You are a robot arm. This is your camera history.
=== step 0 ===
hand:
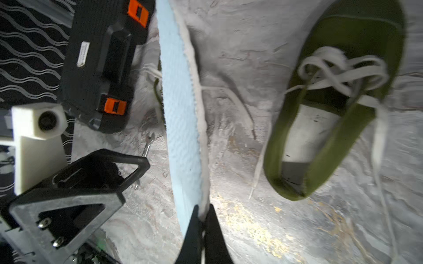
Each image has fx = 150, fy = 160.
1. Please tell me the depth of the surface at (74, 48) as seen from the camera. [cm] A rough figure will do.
Roughly 44 centimetres from the viewpoint.
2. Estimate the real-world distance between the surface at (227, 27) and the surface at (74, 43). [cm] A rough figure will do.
Close to 46 centimetres.
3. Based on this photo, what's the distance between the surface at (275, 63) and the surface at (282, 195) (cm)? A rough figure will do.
roughly 20 centimetres
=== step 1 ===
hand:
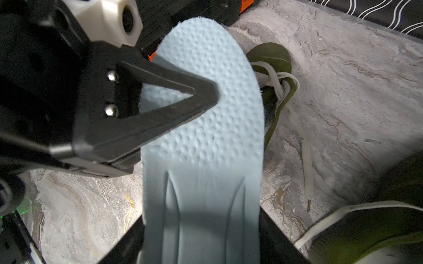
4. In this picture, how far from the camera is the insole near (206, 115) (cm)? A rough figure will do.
Estimated at 9 centimetres.
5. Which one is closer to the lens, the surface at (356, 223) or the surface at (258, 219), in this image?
I'd say the surface at (258, 219).
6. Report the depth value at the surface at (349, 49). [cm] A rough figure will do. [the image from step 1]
About 30 centimetres from the camera.
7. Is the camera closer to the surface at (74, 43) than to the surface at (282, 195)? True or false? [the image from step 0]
False
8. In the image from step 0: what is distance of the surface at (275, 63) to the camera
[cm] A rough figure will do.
I'd estimate 26 centimetres.
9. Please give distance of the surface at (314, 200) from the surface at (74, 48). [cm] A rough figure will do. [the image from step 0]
Just about 67 centimetres.
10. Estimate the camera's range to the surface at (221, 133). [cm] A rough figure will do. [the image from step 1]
The surface at (221, 133) sits about 9 centimetres away.
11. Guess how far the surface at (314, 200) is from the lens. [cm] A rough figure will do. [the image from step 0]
It's roughly 22 centimetres from the lens.
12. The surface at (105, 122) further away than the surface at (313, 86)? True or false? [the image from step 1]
False
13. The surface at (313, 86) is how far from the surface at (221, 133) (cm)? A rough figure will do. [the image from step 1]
Straight line: 29 centimetres.
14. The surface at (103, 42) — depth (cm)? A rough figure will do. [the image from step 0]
Approximately 37 centimetres.
